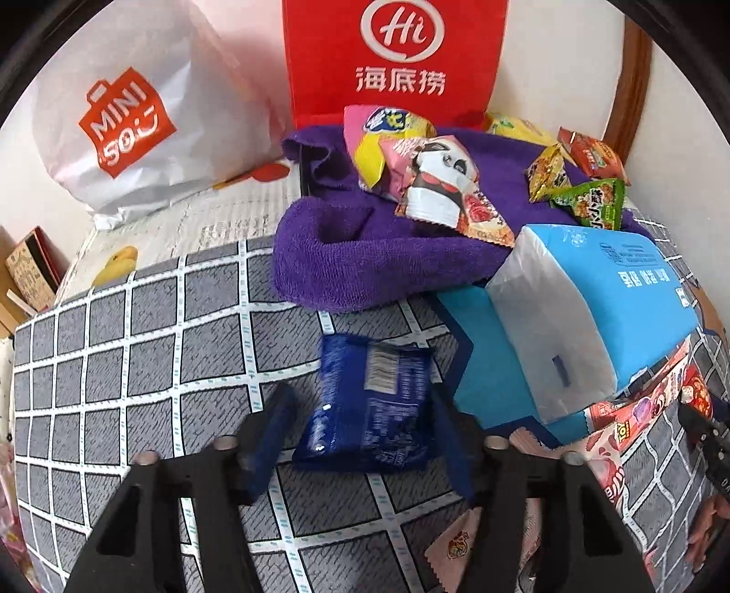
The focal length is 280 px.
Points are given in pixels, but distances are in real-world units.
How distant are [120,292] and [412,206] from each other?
19.0 cm

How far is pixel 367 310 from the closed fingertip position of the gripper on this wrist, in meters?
0.041

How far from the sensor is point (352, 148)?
0.177 metres

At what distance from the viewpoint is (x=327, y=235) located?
13.4 cm

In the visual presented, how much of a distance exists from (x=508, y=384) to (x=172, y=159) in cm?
30.9

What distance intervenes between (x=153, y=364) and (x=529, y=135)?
0.472 meters

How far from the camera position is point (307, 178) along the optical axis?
185mm

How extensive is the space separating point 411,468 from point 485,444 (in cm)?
3.9

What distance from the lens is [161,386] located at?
0.115 metres

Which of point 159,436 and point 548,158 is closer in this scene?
point 159,436

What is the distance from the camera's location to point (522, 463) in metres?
0.062

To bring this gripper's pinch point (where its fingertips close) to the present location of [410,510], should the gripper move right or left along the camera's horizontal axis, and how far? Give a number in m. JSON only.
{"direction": "right", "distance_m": 0.020}

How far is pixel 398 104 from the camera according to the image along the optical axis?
0.754 feet

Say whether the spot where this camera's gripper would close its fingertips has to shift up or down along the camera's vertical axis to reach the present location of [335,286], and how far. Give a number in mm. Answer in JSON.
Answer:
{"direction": "up", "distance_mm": 49}

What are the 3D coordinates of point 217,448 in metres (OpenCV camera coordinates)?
(-0.043, 0.040, 0.070)

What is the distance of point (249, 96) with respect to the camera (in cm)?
19.5

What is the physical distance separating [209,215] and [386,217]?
148 mm

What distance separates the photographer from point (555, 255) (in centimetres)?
9.7

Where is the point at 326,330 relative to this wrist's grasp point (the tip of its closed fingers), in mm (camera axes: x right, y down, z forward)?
(-16, -28, 8)

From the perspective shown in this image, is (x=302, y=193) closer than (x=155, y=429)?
No

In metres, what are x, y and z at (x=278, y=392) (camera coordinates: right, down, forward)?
(-0.032, 0.030, 0.107)

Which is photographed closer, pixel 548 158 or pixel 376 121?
pixel 376 121

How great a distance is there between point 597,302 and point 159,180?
333 millimetres

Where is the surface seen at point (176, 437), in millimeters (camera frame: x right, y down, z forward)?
(-85, 56, 102)

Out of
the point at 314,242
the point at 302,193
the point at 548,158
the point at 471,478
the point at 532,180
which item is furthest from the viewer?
the point at 532,180

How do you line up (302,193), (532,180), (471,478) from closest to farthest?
(471,478) → (302,193) → (532,180)

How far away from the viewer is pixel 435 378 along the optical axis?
0.409ft
